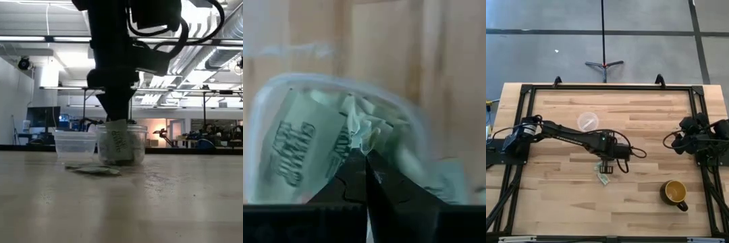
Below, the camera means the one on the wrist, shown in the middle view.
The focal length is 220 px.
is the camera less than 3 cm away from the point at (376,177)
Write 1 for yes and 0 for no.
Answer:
0
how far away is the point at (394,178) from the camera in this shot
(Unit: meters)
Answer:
0.076 m
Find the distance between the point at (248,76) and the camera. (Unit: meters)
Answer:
0.159 m
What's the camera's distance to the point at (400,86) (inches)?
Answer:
5.7 in
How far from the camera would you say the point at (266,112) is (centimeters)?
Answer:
16.1 cm
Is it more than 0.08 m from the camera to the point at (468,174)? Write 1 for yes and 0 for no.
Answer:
1
